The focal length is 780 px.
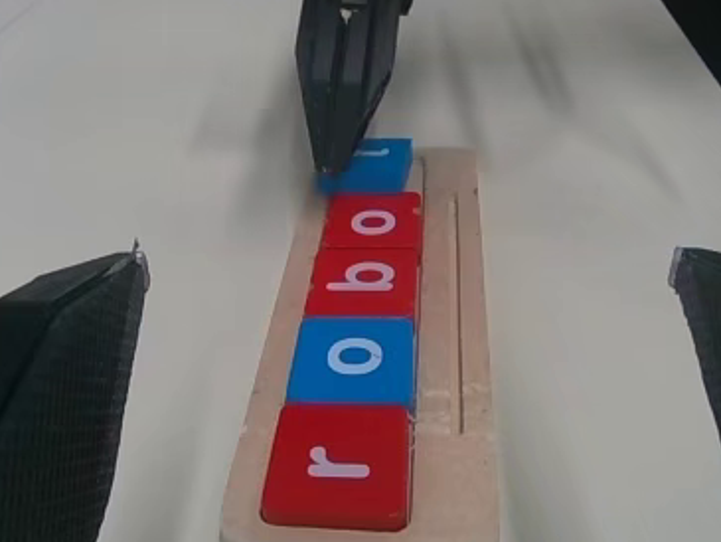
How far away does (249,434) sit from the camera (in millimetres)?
205

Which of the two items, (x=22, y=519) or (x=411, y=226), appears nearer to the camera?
(x=22, y=519)

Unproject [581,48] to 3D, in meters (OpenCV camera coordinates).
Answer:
(0.113, -0.113, 0.394)

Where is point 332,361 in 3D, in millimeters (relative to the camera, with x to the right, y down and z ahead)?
(-7, 24, 212)

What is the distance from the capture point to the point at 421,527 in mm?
180

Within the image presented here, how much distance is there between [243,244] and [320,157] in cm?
4.2

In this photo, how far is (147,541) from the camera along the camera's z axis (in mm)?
188

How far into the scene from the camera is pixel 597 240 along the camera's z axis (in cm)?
26.7

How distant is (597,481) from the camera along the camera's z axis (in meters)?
0.191

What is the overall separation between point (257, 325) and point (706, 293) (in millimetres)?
164

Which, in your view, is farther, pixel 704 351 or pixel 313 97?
pixel 313 97

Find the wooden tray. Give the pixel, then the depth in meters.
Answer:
[453, 384], 0.211 meters

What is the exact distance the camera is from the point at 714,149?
12.08 inches

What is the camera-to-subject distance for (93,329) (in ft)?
0.280

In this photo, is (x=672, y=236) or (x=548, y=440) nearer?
(x=548, y=440)

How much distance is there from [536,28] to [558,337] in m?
0.245

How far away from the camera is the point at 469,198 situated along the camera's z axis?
11.13 inches

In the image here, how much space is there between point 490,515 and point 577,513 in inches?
0.83
